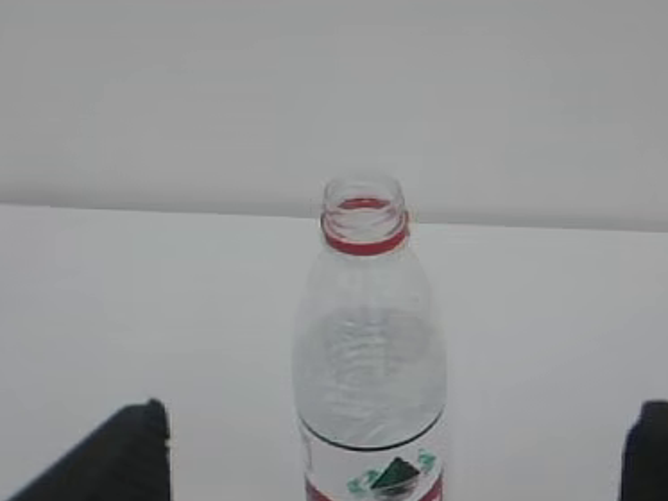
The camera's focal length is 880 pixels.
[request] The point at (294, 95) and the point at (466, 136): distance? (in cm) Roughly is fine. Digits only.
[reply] 13
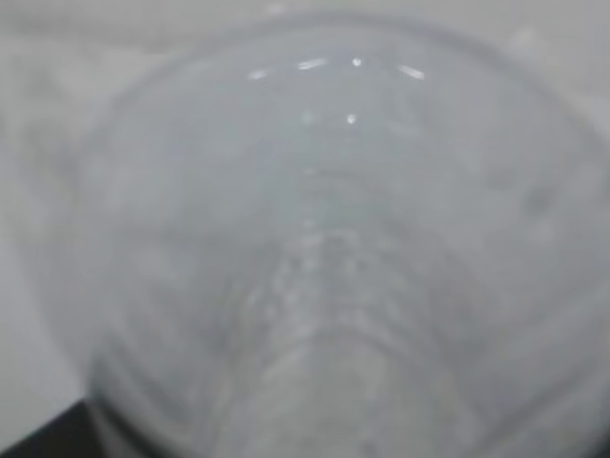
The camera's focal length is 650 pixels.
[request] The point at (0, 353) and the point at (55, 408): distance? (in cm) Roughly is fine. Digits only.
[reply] 4
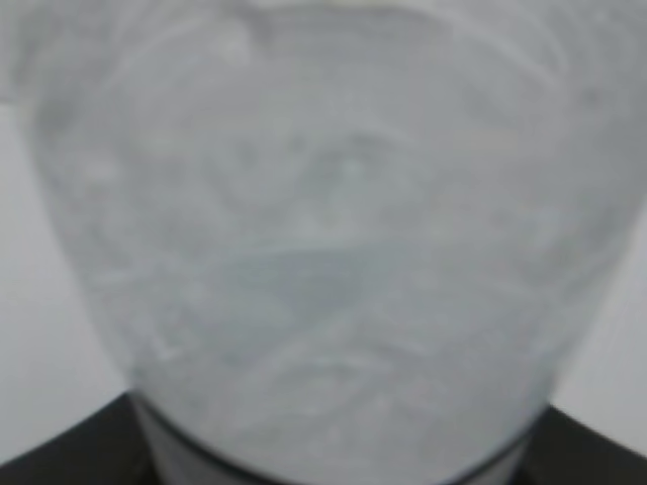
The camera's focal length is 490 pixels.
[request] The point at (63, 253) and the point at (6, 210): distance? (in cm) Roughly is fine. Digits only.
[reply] 7
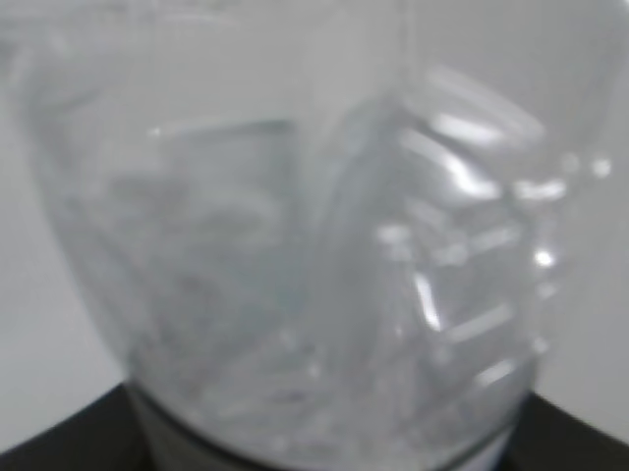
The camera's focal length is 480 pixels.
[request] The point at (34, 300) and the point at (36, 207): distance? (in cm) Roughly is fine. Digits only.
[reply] 7
